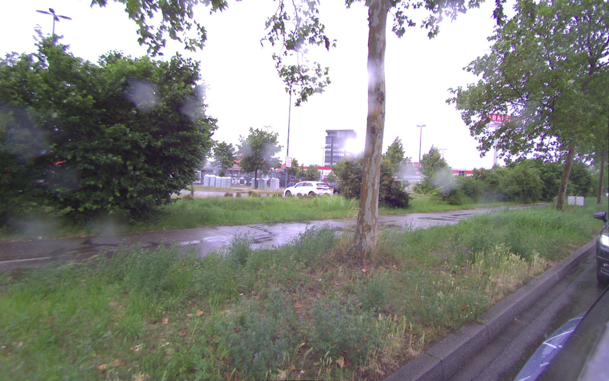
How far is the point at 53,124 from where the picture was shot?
26.3ft

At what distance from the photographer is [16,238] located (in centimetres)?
681

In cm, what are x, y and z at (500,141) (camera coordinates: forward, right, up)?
(1590, 1011, 219)

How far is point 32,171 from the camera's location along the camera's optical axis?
800 centimetres

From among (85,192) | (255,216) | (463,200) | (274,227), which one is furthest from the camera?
(463,200)

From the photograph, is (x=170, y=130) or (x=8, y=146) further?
(x=170, y=130)

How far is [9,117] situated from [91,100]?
5.74 feet

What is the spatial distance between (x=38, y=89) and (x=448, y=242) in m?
9.99

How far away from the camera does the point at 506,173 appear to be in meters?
32.8

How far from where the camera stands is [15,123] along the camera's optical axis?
7.78 meters

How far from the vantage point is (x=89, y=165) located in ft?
25.6

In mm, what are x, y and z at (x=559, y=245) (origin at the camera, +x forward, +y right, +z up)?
(7319, 6033, -1316)

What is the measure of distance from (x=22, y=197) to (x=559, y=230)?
14.7m

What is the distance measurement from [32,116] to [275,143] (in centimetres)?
3079

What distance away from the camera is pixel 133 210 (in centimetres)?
937

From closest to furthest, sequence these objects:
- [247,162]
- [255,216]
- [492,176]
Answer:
[255,216] < [492,176] < [247,162]

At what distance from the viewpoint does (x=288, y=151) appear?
3685 cm

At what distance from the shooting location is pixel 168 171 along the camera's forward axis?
919 cm

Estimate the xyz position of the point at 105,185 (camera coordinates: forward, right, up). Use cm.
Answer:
(826, -512, 4)

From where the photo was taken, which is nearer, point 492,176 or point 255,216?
point 255,216

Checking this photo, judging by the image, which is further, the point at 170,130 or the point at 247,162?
the point at 247,162

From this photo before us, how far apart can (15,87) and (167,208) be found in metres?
5.56

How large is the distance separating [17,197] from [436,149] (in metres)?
38.0
